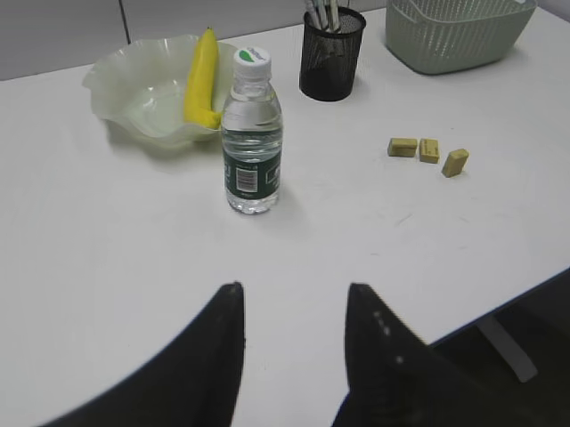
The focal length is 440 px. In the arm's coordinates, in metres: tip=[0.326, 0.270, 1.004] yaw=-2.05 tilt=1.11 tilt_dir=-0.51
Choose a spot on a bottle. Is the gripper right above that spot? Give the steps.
Bottle: at (253, 143)
Where the gripper would land: below the picture
Offset right in the picture ≈ -0.023 m
Offset up in the picture ≈ 0.248 m
Picture right, in the arm's axes = (cos(yaw), sin(yaw)) = (cos(-2.05), sin(-2.05)) = (-0.461, -0.887)
Picture up, in the arm's axes = (-sin(yaw), cos(yaw)) = (0.887, -0.461)
Move = offset right × picture right + offset up × picture up = -0.023 × (-0.461, -0.887) + 0.248 × (0.887, -0.461) = (0.231, -0.094) m
Goal = tip + move = (0.326, 0.270) + (0.231, -0.094) = (0.557, 0.176) m
Distance to move = √(0.231² + (-0.094)²) = 0.249 m
Lined up (within 0.02 m)? 0.249 ≥ 0.02, so no
